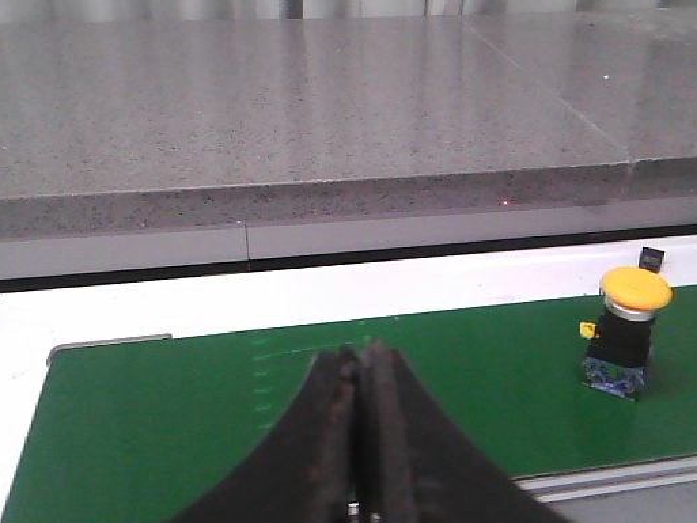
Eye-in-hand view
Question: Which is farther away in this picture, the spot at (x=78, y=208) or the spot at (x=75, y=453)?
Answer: the spot at (x=78, y=208)

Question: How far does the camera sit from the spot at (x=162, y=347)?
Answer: about 44.9 centimeters

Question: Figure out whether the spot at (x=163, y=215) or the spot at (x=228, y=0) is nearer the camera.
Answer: the spot at (x=163, y=215)

